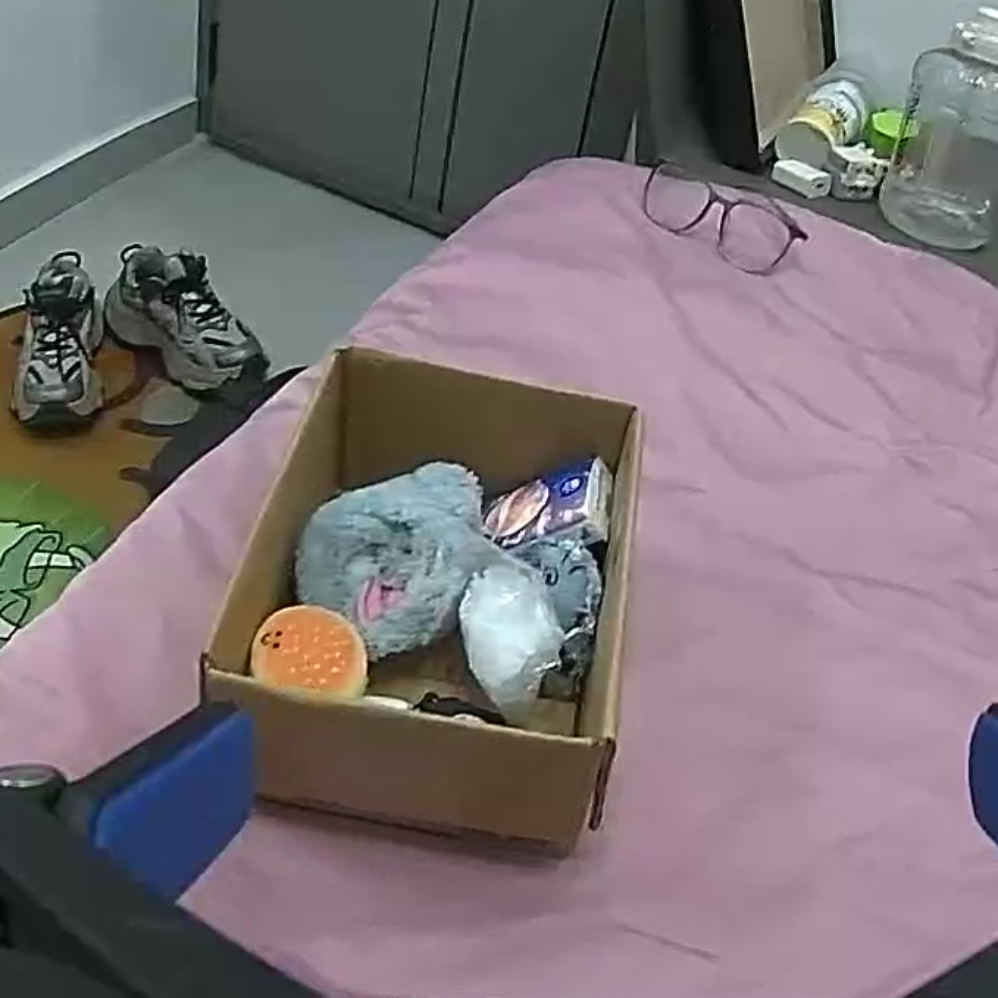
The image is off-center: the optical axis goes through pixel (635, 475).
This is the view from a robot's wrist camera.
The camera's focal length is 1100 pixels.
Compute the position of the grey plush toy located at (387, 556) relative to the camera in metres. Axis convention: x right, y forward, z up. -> (-0.103, 0.486, -0.047)
